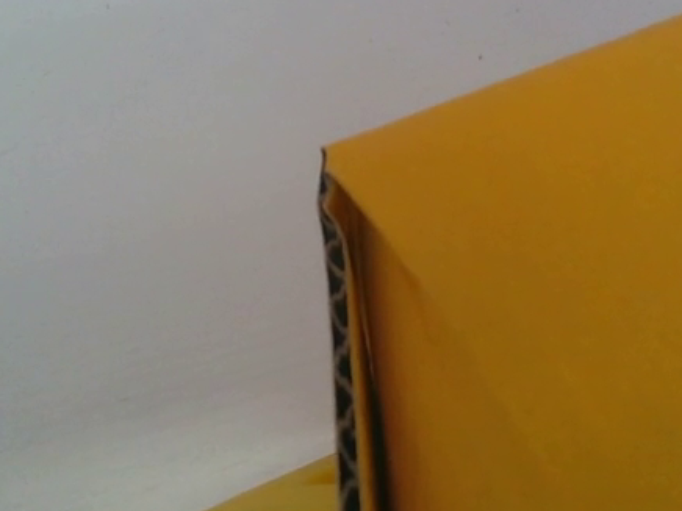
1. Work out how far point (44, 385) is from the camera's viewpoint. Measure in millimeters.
198 mm
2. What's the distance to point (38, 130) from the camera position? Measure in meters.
0.221 m
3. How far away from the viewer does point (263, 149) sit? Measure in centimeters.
22.4 cm
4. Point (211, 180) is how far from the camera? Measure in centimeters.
21.9 cm
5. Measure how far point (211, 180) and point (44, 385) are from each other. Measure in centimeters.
8.5 cm
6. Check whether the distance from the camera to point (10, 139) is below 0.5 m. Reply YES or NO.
YES
